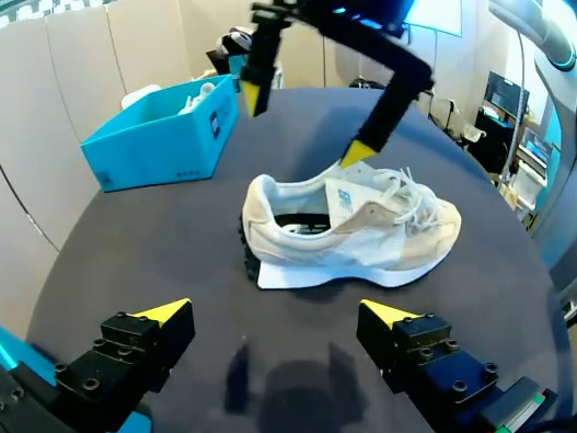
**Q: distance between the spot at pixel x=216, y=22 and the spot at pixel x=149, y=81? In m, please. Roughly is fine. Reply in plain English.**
Somewhere around 0.95 metres.

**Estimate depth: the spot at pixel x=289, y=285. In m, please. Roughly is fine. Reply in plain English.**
The spot at pixel x=289, y=285 sits about 0.25 metres away.

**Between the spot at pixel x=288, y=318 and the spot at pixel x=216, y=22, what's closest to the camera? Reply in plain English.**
The spot at pixel x=288, y=318, by the look of it.

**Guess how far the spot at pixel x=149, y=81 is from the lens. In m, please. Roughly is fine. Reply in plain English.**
1.82 metres, roughly.

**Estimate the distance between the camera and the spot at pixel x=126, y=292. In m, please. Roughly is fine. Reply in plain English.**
Its depth is about 0.25 metres.

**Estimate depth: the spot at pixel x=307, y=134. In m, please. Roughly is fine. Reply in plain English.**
Maybe 0.54 metres.

